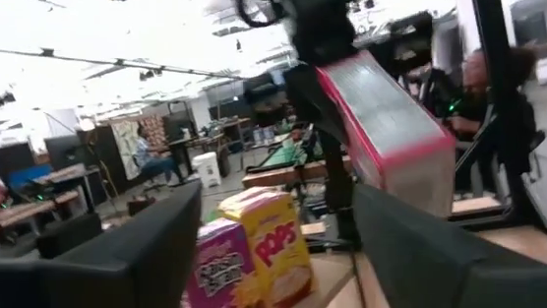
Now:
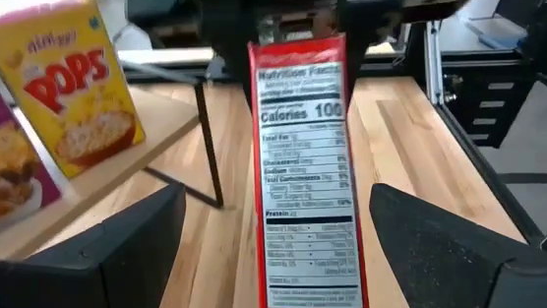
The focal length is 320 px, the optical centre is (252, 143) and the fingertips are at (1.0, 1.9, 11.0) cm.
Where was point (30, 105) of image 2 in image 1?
[256, 261]
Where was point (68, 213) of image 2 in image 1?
out of view
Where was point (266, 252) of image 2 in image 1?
out of view
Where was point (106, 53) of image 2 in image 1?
[295, 224]
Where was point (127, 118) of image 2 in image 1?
[307, 271]
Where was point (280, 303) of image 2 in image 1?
out of view
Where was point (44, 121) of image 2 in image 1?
[262, 272]
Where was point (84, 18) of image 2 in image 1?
[285, 203]
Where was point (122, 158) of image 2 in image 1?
[304, 305]
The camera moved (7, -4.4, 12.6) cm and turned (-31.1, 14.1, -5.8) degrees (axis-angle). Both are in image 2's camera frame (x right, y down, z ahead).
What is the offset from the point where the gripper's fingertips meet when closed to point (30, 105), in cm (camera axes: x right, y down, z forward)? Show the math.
Same point in image 1: (256, 261)
Lens distortion: small
Without the rotation = (256, 261) rotated by (31.1, -14.1, 5.8) degrees = (173, 77)
Disparity in x = 173 - 30 = 143 px
Pixels from centre = 173 - 252 = -79 px
Depth = (focal length · move right - pixels from centre · move ahead) / disparity = (320 · 7 - (-79) · 12.6) / 143 = (2240 - (-995.4)) / 143 = 3235.4 / 143 = 22.6 cm
Right of the camera ≈ -15.8 cm
Down from the camera ≈ -2.7 cm
From the fingertips = (right, down, depth) - fingertips = (-15.8, -2.7, 22.6) - (1.0, 1.9, 11.0) = (-16.8, -4.6, 11.6) cm
Between the fingers? no
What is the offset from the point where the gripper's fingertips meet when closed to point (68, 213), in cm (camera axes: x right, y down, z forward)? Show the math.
Same point in image 1: out of view, so can't triangulate
Depth ≈ 23.4 cm
Right of the camera = (x - centre x) · depth / focal length = (68 - 252) · 23.4 / 320 = -13.5 cm
Down from the camera = (y - centre y) · depth / focal length = (213 - 143) · 23.4 / 320 = 5.1 cm
From the fingertips = (right, down, depth) - fingertips = (-13.5, 5.1, 23.4) - (1.0, 1.9, 11.0) = (-14.5, 3.2, 12.4) cm
Between the fingers? no
